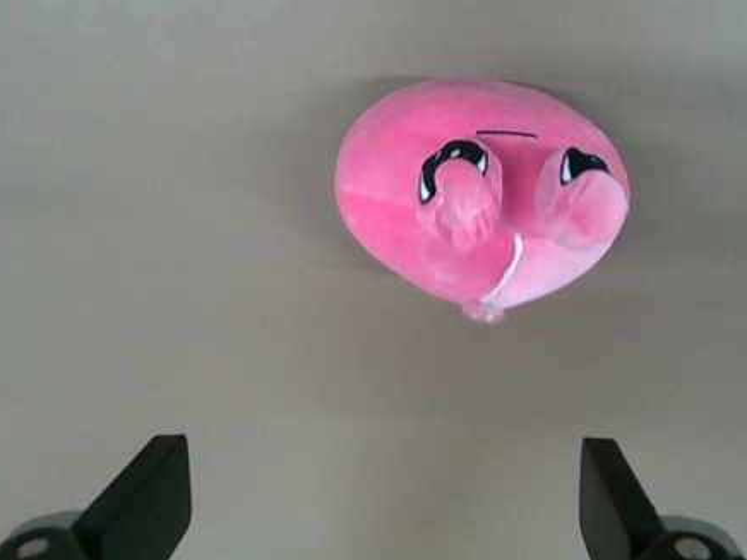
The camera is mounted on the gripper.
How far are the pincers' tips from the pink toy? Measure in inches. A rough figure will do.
~7 in
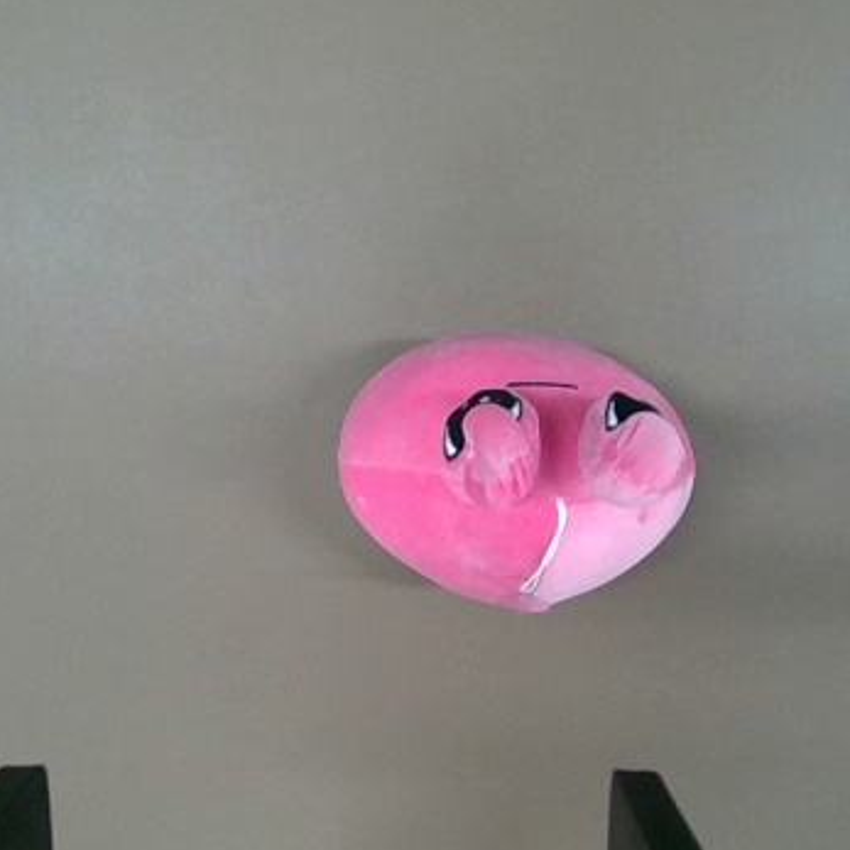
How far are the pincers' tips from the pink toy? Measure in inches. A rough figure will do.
~10 in
